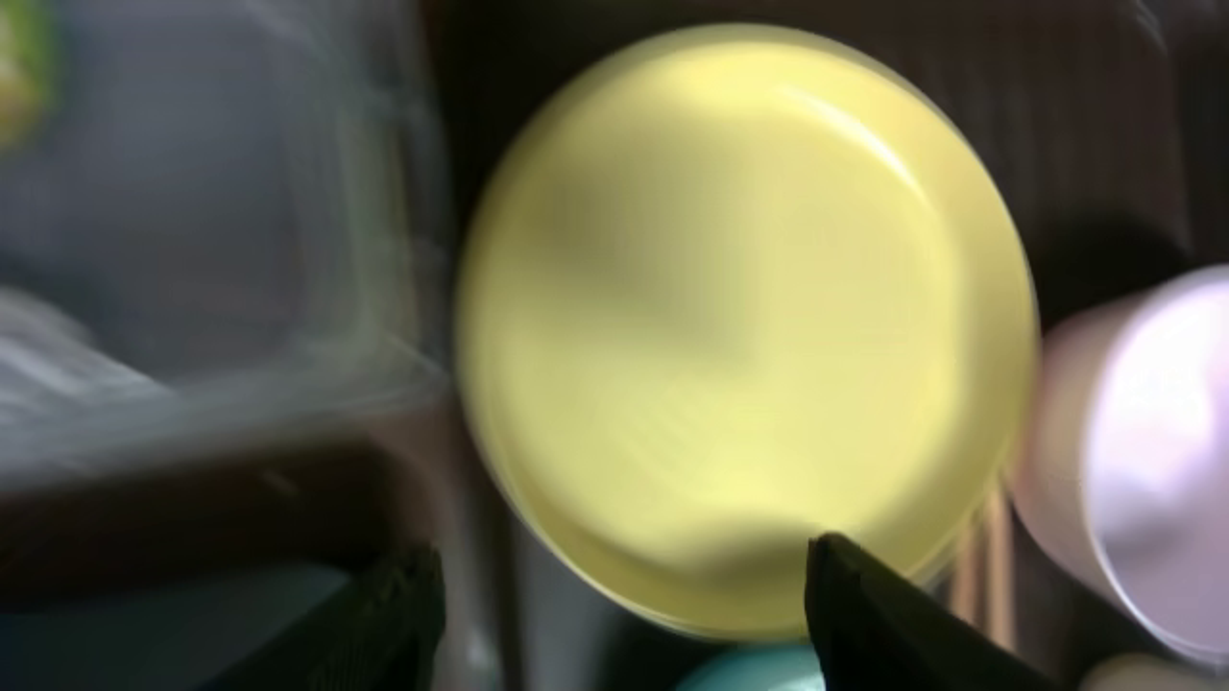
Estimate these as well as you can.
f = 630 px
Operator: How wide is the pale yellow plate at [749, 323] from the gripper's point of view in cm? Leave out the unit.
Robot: 18.6
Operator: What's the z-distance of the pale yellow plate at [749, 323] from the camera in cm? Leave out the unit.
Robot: 21.2
